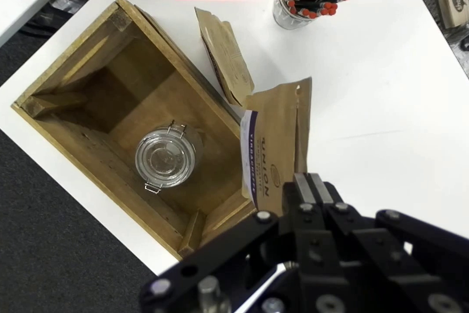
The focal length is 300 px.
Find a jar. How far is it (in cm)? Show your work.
Position in the image: (168, 155)
Opposite edges: (138, 171), (201, 139)
Apparent size = sqrt((201 - 138)**2 + (171 - 139)**2) = 71 px
Actual size ~ 12.1 cm
Depth = focal length * actual size / apparent size = 300 * 12.1 / 71 = 51.1 cm
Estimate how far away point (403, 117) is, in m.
0.58
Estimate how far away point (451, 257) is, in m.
0.10
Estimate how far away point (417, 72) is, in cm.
56.2
